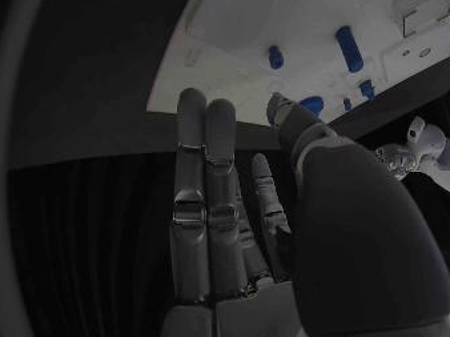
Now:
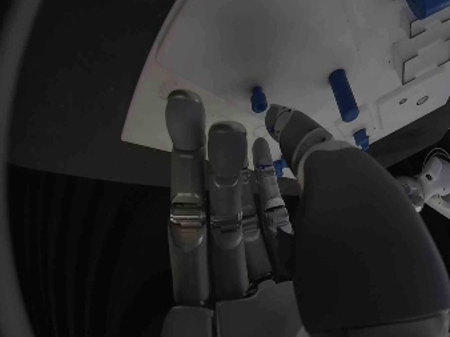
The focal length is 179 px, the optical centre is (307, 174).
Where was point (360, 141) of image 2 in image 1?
[365, 92]
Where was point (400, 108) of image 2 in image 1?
[403, 60]
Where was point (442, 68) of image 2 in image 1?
[442, 23]
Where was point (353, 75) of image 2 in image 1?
[358, 31]
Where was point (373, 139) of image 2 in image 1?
[379, 90]
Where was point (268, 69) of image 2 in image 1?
[283, 31]
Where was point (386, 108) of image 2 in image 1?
[390, 60]
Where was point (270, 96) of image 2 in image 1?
[286, 53]
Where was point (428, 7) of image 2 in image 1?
out of view
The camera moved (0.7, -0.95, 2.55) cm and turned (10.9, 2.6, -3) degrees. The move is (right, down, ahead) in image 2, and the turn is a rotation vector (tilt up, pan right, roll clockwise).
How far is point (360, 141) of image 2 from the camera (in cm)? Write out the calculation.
Same point in image 1: (365, 92)
Lens distortion: too large to triangulate
Depth by eye ≈ 28.6 cm
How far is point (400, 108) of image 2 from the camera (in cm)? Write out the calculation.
Same point in image 1: (403, 60)
Lens distortion: too large to triangulate
Depth by eye ≈ 26.4 cm
